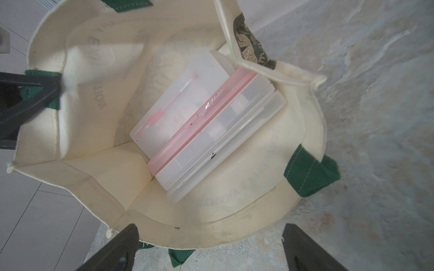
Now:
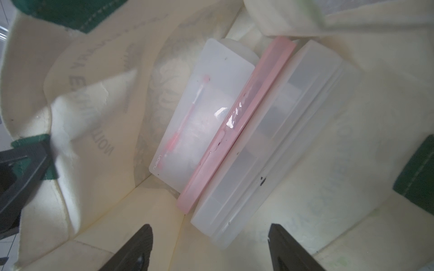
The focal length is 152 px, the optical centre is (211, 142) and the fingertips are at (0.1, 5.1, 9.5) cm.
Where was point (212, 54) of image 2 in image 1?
[203, 59]
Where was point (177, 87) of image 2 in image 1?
[170, 74]
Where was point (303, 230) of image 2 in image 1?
[234, 198]
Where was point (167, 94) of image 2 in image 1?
[161, 77]
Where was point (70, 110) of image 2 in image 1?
[82, 61]
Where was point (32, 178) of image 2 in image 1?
[40, 102]
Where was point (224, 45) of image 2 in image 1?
[213, 56]
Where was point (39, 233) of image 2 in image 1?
[33, 147]
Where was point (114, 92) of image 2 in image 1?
[120, 59]
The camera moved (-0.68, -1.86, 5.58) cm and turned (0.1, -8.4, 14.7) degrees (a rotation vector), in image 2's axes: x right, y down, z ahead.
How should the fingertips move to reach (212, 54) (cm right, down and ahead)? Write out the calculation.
In image 1: (203, 59)
Lens distortion: small
Without the rotation = (203, 59) rotated by (-0.1, 8.4, -14.7) degrees = (204, 62)
Parallax in x = 204 - 212 = -8 px, too small to triangulate
Depth: about 18.1 cm
Right of the camera: about 0.1 cm
Down from the camera: about -9.8 cm
From the fingertips = (right, down, depth) - fingertips = (0.1, -9.8, 18.1) - (0.1, 5.1, 9.5) = (0.0, -14.9, 8.6) cm
Between the fingers? no
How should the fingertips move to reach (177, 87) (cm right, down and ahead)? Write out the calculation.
In image 1: (170, 74)
Lens distortion: small
Without the rotation = (170, 74) rotated by (-0.1, 8.4, -14.7) degrees = (178, 86)
Parallax in x = 178 - 177 = 1 px, too small to triangulate
Depth: about 22.8 cm
Right of the camera: about -5.1 cm
Down from the camera: about -7.6 cm
From the fingertips = (right, down, depth) - fingertips = (-5.1, -7.6, 22.8) - (0.1, 5.1, 9.5) = (-5.2, -12.7, 13.3) cm
Between the fingers? no
